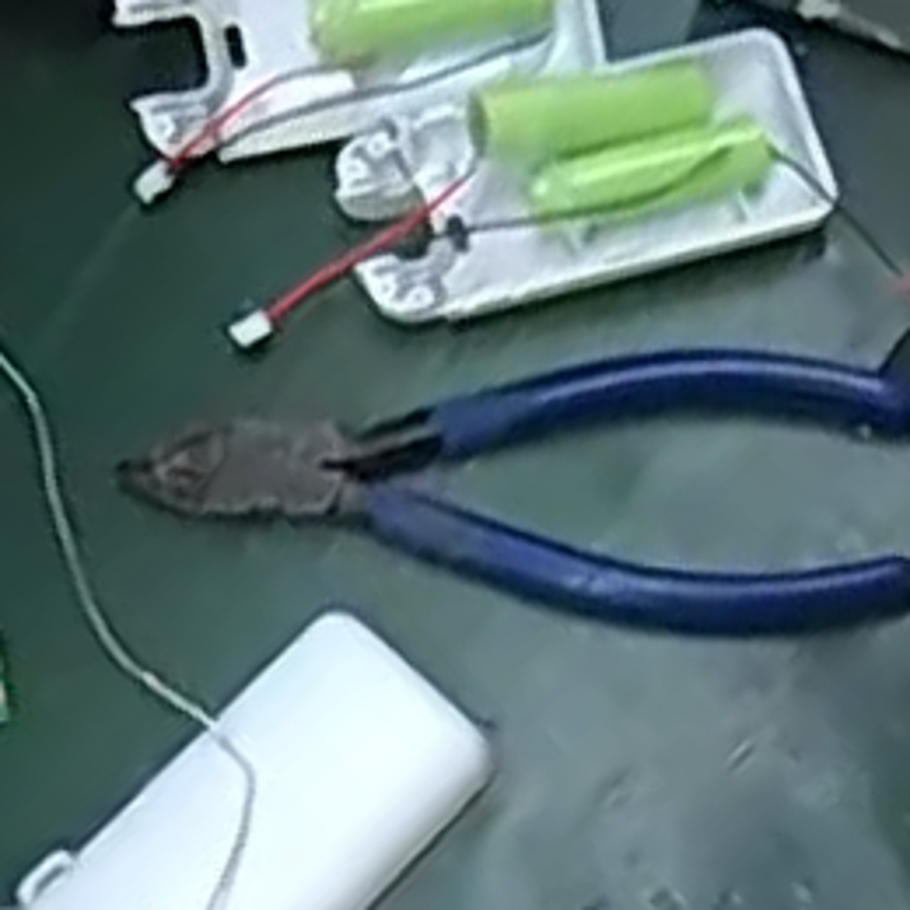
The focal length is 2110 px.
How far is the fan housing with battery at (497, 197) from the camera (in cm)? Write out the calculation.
Endpoints: (353, 269), (825, 144)
Actual span ≈ 9.7 cm
Apparent span = √((825 - 353)² + (269 - 144)²) = 488 px
Distance = focal length · actual span / apparent span = 2110 · 9.7 / 488 = 41.9 cm
